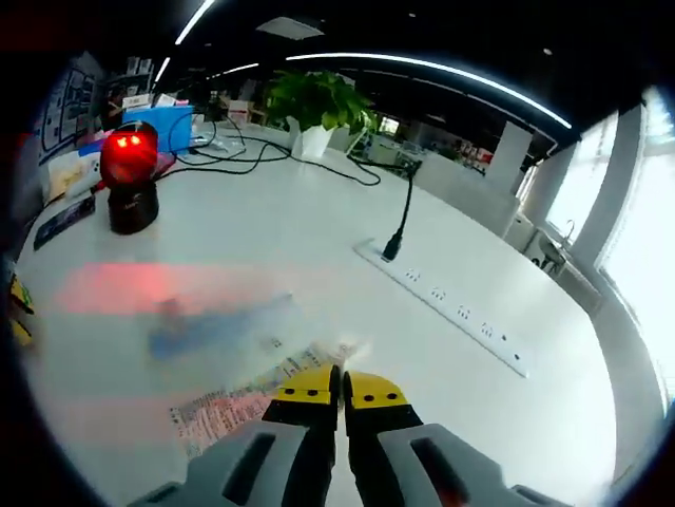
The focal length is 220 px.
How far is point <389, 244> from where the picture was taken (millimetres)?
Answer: Approximately 290 mm
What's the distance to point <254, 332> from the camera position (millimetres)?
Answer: Approximately 157 mm
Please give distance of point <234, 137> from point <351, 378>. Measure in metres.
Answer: Approximately 0.957 m
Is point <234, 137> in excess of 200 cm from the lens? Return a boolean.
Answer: False
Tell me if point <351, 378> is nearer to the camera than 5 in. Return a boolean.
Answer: True
